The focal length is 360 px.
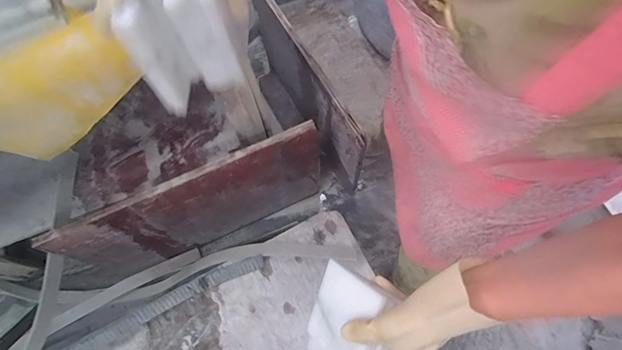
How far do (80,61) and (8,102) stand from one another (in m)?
0.106

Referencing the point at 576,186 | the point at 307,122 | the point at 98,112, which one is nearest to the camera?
the point at 576,186

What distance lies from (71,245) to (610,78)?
91.5cm

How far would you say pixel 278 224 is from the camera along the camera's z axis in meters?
1.114

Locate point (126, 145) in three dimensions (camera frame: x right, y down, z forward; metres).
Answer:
(-0.462, -0.074, 0.915)

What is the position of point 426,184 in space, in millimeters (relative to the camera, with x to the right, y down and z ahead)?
(170, 14, 537)

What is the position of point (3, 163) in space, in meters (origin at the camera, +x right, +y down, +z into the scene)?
(-0.743, -0.027, 0.882)

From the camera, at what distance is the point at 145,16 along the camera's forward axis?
0.915 feet

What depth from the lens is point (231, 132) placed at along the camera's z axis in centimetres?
92.2

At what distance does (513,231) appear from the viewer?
17.57 inches

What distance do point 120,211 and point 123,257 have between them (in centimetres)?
24.3

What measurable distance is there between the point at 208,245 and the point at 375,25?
933mm

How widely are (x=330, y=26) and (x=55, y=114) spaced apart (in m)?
1.124

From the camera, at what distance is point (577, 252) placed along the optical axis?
292 mm

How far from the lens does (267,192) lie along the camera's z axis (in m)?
0.983

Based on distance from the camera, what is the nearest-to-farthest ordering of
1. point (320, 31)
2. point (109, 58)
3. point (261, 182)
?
point (109, 58)
point (261, 182)
point (320, 31)

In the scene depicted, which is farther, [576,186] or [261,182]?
[261,182]

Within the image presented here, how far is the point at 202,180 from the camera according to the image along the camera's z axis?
2.553 ft

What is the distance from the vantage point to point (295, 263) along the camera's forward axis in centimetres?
85.4

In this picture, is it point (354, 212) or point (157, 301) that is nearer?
point (157, 301)

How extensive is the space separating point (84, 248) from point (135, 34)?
0.708 metres

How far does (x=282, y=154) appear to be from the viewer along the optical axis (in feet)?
2.767

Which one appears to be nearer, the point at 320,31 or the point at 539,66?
the point at 539,66
